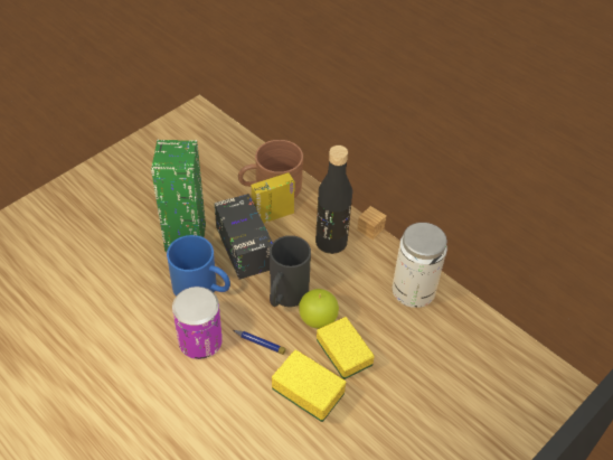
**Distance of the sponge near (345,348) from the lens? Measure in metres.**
about 1.31 metres

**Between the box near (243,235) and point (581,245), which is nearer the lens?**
the box near (243,235)

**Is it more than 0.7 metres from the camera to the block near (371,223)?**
yes

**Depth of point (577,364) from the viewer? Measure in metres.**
about 2.16 metres

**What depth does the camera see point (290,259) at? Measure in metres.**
about 1.40 metres

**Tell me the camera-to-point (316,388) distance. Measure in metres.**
about 1.25 metres

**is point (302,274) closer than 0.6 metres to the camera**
no

